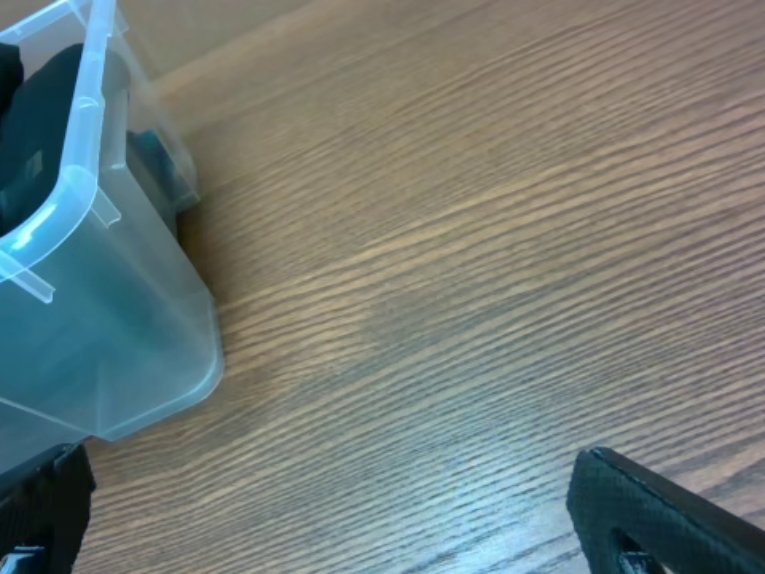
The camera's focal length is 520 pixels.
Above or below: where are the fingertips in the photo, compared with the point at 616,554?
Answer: above
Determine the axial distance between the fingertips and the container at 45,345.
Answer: 0.112 metres
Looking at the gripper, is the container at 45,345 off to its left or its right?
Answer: left
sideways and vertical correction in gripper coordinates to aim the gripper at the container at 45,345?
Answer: left: 0.120 metres, then down: 0.041 metres
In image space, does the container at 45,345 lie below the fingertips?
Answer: no
